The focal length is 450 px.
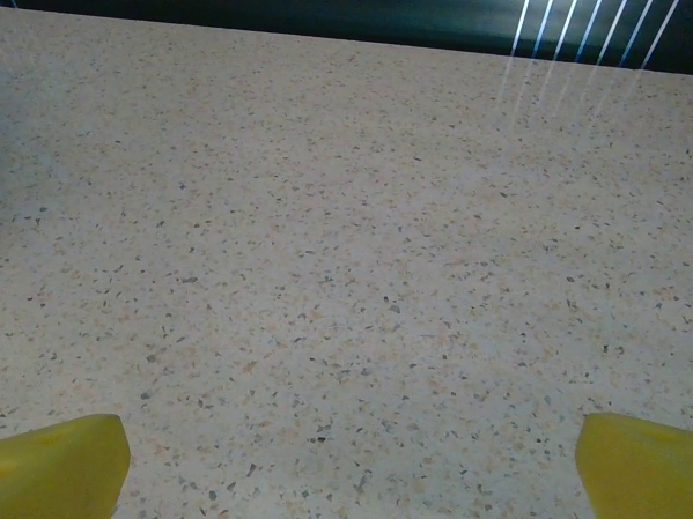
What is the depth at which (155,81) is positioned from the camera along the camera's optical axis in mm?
354

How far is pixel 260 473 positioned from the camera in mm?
164

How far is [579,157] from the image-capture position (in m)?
0.29

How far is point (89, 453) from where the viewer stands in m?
0.08

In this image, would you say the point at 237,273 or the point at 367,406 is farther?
the point at 237,273

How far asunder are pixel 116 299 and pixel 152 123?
15.4cm

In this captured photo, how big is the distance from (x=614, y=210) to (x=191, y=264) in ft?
0.78

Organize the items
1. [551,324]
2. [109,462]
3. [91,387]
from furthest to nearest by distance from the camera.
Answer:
1. [551,324]
2. [91,387]
3. [109,462]

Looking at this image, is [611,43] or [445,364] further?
[611,43]

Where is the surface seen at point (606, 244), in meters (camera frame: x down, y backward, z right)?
(-0.008, -0.242, 0.140)

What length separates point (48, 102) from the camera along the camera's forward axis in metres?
0.33

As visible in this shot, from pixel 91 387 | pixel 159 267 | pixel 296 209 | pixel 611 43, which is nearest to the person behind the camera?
pixel 91 387

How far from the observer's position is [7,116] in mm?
320

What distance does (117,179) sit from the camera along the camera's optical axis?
275 mm

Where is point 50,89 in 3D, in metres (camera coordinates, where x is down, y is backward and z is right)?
(-0.130, -0.345, -0.227)

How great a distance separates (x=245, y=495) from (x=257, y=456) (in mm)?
14

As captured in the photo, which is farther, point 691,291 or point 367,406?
point 691,291

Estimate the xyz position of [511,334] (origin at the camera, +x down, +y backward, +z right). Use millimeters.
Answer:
(34, -205, 75)

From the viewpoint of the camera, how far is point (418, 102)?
0.34 meters

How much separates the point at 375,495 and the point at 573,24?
0.40 m

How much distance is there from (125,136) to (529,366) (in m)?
0.28

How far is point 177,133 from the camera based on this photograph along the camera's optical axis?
307 millimetres

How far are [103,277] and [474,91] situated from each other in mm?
287
